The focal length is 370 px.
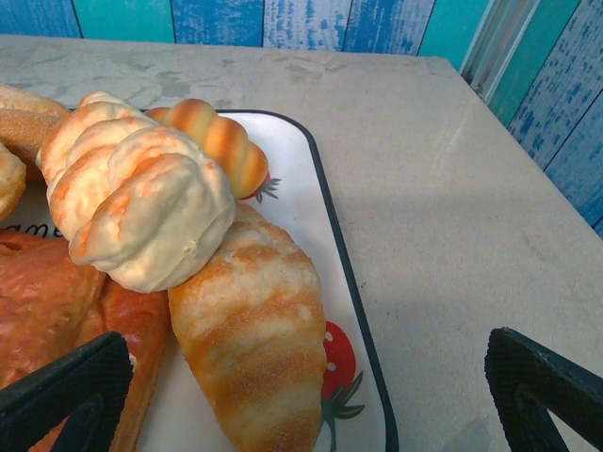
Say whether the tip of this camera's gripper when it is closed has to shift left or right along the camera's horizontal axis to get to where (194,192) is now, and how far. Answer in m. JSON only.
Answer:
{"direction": "left", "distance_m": 0.039}

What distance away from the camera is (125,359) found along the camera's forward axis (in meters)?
0.095

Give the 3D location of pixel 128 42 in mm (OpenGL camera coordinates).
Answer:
(-178, 186, -377)

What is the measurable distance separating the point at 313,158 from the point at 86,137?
5.64 inches

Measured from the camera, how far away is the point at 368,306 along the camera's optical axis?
7.91 inches

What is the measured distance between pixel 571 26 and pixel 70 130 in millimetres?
435

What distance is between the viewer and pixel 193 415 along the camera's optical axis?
15.2 centimetres

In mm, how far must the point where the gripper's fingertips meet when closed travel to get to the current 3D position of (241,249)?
66

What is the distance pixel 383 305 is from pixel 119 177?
14.5cm

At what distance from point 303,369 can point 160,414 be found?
0.210 ft

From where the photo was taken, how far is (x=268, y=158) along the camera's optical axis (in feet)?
0.869

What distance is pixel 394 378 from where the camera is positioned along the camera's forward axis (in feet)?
0.576

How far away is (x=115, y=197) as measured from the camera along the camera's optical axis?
11.8cm

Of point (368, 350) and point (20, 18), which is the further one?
point (20, 18)

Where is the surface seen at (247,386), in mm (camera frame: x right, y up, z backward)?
(-19, -58, -131)

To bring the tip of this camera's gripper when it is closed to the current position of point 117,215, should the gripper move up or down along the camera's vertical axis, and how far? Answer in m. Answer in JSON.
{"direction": "up", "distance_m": 0.035}

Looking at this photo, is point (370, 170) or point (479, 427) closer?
point (479, 427)

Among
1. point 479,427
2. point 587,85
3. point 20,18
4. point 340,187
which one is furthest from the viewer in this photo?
point 20,18

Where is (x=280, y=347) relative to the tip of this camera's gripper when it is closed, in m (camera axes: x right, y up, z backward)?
(-0.010, -0.015, -0.044)

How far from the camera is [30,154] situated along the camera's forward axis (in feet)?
0.653

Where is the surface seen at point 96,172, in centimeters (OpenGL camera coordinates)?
(-7.4, 1.8, -13.3)

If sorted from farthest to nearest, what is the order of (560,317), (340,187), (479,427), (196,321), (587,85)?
(587,85), (340,187), (560,317), (479,427), (196,321)

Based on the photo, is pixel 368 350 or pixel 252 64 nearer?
pixel 368 350

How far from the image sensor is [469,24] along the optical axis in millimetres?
429

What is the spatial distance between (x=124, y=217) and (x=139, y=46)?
33.2 centimetres

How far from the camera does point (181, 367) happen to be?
164mm

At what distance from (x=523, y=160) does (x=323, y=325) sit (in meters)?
0.254
